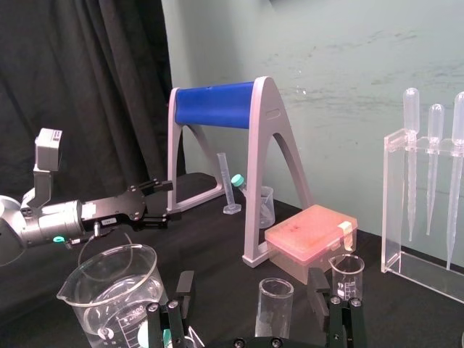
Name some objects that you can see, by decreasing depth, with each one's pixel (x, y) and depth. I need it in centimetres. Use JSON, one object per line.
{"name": "clear plastic beaker", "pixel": [267, 210], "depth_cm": 53.3}
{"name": "pink lidded plastic box", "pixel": [317, 233], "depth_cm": 40.7}
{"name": "clear acrylic rack", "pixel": [421, 261], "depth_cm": 38.8}
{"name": "plastic graduated cylinder", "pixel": [433, 276], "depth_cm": 36.0}
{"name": "clear plastic beaker", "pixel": [347, 269], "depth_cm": 35.9}
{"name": "clear plastic beaker", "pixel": [109, 294], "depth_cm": 31.8}
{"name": "plastic transfer pipette", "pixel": [411, 95], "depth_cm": 30.0}
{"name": "plastic transfer pipette", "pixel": [436, 112], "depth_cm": 29.1}

